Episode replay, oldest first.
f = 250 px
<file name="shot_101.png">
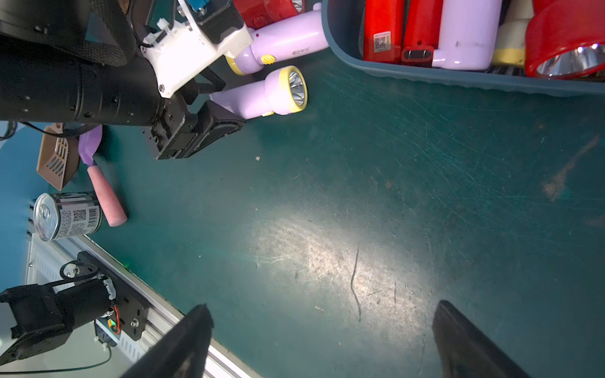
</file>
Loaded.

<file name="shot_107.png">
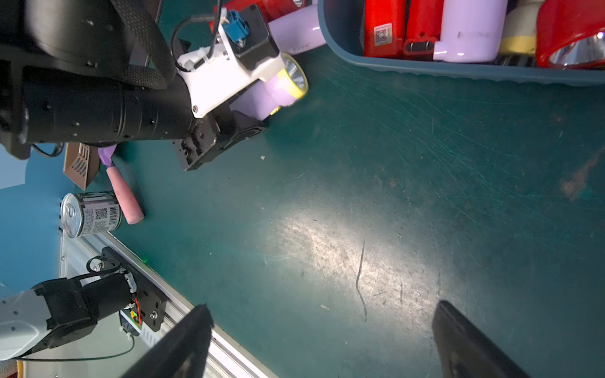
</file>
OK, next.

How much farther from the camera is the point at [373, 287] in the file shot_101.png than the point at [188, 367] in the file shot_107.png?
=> 0.187 meters
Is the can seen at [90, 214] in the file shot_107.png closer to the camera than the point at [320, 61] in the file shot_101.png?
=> nope
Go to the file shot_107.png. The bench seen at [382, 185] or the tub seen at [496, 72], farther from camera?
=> the bench
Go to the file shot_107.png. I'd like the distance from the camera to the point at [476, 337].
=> 0.073 meters
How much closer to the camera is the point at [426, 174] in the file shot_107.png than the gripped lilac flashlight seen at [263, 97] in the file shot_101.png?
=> 0.038 meters
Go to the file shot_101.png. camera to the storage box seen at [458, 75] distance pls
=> 0.172 meters
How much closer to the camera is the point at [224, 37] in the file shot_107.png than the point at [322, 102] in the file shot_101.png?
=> 0.092 meters
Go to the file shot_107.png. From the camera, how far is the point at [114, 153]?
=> 0.491 meters
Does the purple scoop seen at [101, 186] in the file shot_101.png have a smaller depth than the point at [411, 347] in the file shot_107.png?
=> nope
